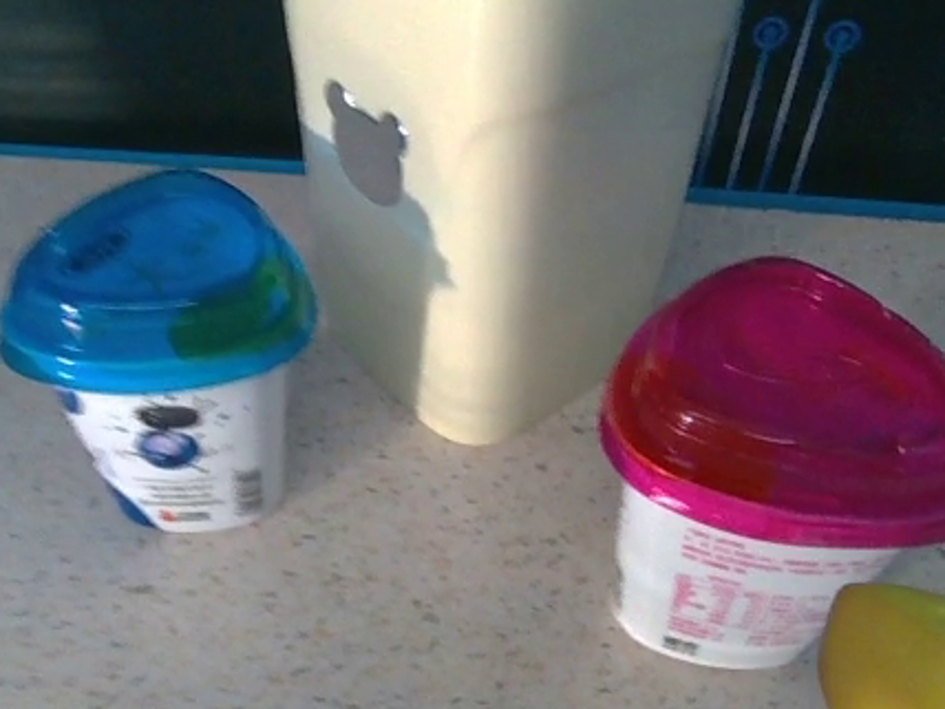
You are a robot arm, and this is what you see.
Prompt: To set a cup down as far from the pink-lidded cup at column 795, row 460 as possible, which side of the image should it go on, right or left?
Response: Left.

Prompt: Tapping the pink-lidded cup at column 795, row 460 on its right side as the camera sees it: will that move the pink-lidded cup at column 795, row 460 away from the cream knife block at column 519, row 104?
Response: No.

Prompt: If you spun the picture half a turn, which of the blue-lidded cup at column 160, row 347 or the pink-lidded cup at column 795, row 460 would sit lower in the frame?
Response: The blue-lidded cup.

